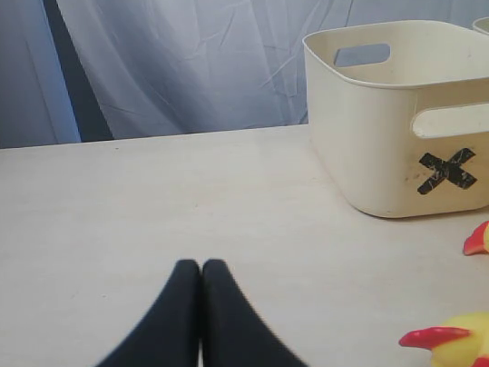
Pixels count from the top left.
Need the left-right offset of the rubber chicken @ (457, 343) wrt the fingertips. Right: 15.1 cm
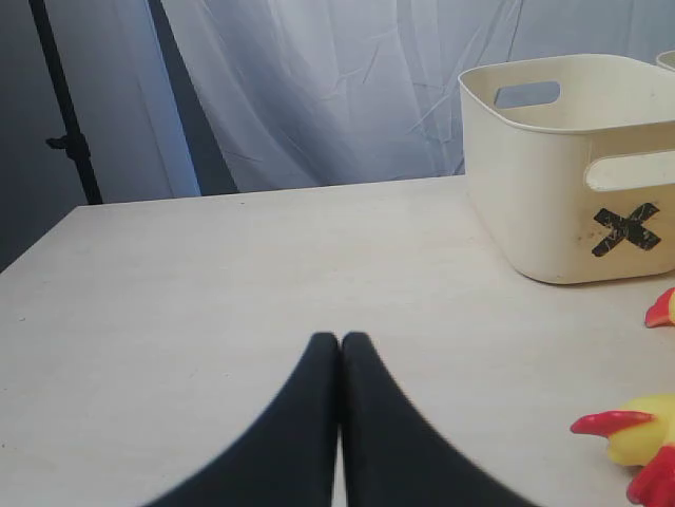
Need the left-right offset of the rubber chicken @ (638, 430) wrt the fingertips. Right: 15.1 cm
